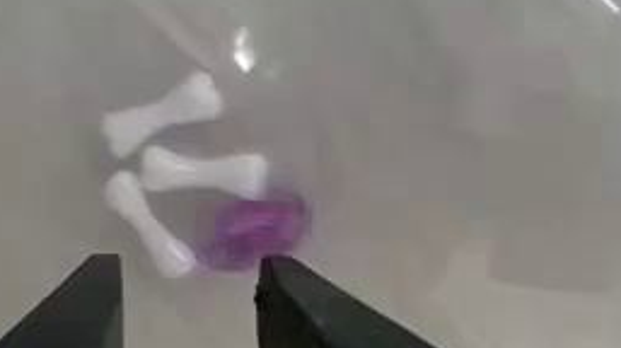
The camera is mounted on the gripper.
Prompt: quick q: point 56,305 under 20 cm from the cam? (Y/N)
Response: Y.

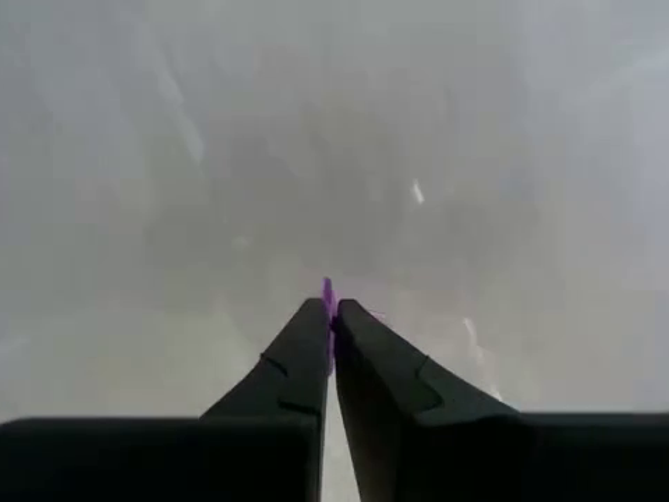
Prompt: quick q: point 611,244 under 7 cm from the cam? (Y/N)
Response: N.

